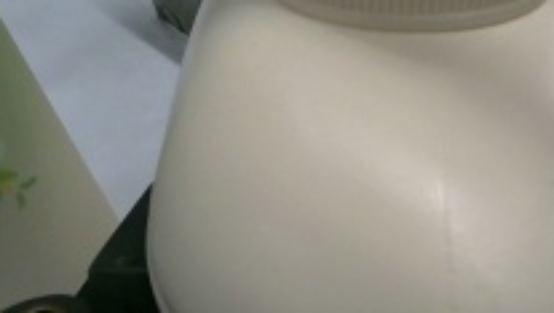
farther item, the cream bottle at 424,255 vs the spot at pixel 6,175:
the spot at pixel 6,175
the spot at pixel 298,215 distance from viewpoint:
2.4 inches
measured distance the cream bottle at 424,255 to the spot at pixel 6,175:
7.0 inches
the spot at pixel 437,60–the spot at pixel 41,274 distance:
8.5 inches
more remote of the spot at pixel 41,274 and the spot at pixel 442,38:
the spot at pixel 41,274
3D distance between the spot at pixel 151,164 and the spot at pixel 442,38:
11.4 inches
